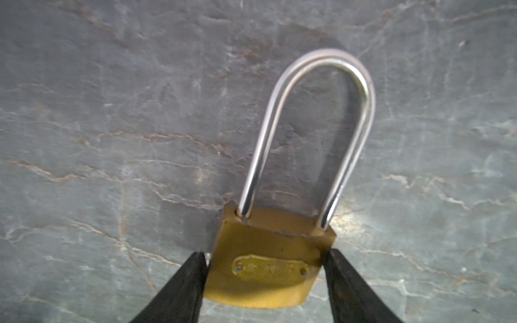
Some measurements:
- is the brass padlock over 80 millimetres wide
Yes or no?
- No
- If you measured straight from the brass padlock located at (271, 245) to the shackle located at (338, 58) with a ruler, what would you get? (in mm)
- I get 80 millimetres.
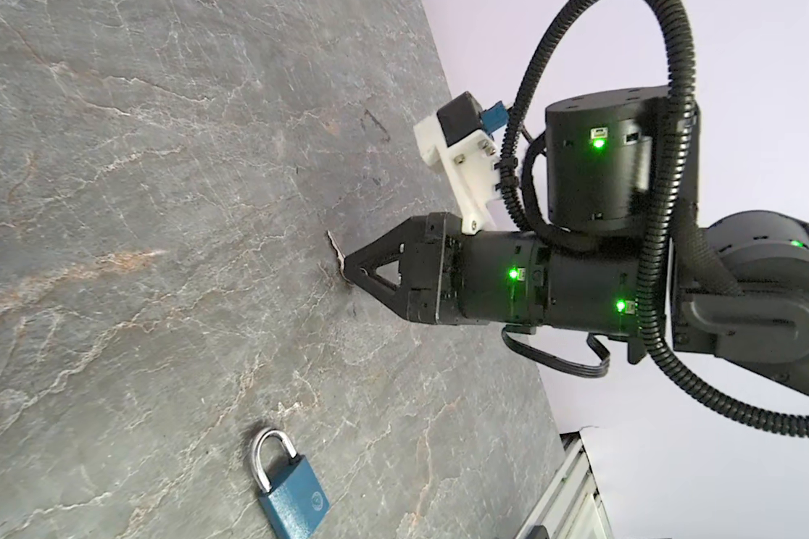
- is the blue metal padlock over 51 millimetres wide
Yes or no?
- No
- If you measured straight from the blue metal padlock located at (293, 502) to the silver shackle located at (268, 432) with a ruler, what would you get? (in mm)
- I get 40 millimetres.
